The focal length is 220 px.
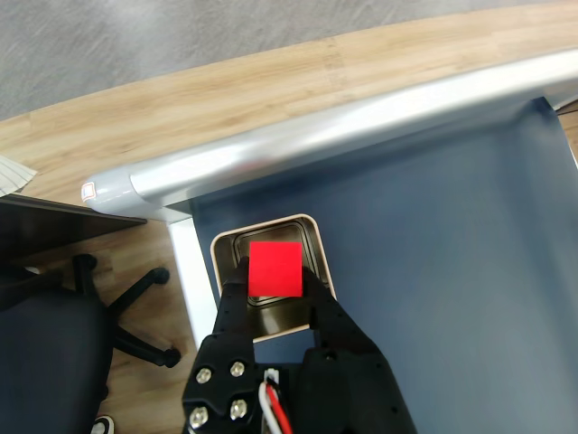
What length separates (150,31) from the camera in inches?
34.53

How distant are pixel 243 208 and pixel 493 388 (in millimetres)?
312

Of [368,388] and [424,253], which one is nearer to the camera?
[368,388]

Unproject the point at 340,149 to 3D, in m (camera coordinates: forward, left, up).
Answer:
(0.155, -0.041, 0.047)

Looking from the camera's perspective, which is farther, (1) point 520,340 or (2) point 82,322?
(2) point 82,322

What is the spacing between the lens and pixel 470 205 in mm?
241

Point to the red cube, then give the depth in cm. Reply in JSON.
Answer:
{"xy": [275, 268], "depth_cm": 12.9}

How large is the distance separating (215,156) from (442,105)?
14.8 cm

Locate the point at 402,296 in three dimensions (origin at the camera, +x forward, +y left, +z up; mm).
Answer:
(229, -123, -81)

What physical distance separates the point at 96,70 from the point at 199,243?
3.565 feet

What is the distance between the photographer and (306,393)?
69 millimetres

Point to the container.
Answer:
(228, 246)

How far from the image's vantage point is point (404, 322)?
22.5 centimetres

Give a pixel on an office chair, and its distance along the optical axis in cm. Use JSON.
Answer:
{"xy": [54, 344], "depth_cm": 55.4}

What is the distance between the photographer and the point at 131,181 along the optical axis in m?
0.13

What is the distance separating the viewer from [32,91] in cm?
85.5

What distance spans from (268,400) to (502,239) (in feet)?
0.98

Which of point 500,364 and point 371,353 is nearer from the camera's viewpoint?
point 371,353

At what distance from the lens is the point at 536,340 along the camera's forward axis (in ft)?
0.74

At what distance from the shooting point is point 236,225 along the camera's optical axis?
22.9 centimetres
